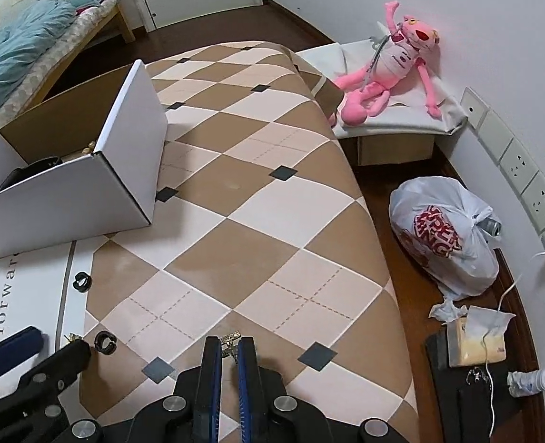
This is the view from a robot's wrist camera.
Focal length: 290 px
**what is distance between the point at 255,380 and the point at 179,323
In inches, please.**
Around 3.1 in, point to point.

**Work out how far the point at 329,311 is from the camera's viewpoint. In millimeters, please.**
Depth: 145 mm.

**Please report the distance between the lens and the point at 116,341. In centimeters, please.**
Approximately 14.0 cm.

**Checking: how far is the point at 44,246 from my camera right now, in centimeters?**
I'd say 18.1 cm.

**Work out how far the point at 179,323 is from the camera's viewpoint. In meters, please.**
Around 0.146 m.

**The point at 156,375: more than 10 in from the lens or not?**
No.

